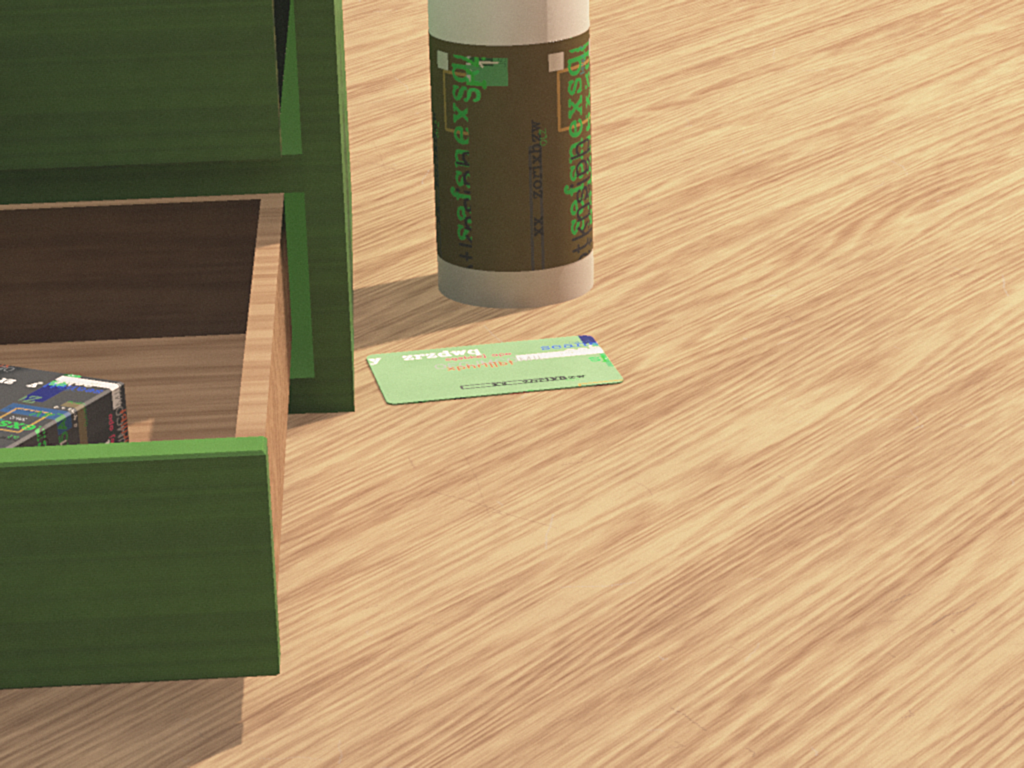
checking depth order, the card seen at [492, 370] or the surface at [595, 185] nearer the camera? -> the card seen at [492, 370]
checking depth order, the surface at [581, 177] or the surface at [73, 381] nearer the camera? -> the surface at [73, 381]
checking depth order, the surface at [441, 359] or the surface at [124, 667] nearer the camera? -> the surface at [124, 667]
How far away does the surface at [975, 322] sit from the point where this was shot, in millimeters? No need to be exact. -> 986mm
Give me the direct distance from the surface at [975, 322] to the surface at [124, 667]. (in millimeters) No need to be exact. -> 423mm
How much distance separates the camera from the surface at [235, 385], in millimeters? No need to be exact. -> 894mm
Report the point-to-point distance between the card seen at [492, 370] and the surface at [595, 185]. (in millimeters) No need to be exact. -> 252mm
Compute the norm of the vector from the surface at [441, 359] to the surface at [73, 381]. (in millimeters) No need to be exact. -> 180mm
